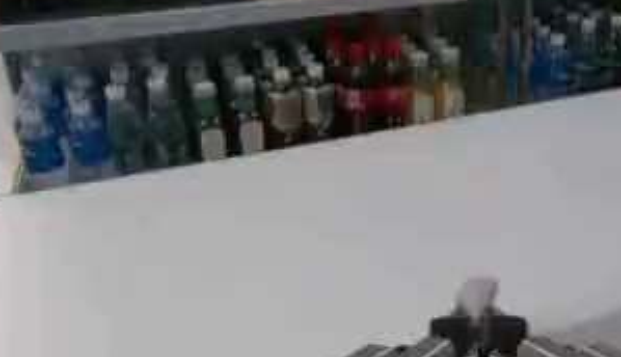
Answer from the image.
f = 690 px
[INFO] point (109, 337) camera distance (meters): 0.406
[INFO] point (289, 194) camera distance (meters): 0.526
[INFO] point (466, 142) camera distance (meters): 0.573
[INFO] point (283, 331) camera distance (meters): 0.393
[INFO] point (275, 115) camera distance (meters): 1.370
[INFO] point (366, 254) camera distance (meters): 0.447
